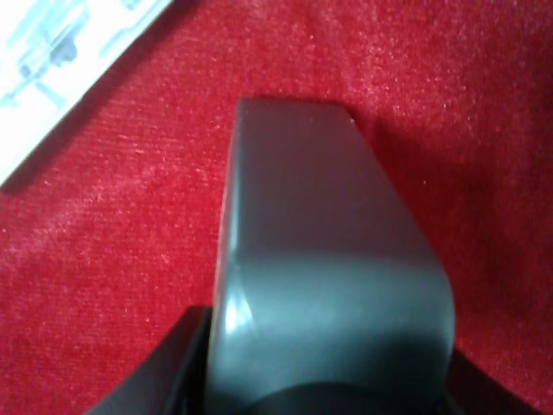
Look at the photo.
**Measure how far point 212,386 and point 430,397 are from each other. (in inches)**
1.3 in

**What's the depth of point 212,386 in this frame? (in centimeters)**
8.1 cm

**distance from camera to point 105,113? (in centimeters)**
16.3 cm

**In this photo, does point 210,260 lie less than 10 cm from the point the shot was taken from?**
no

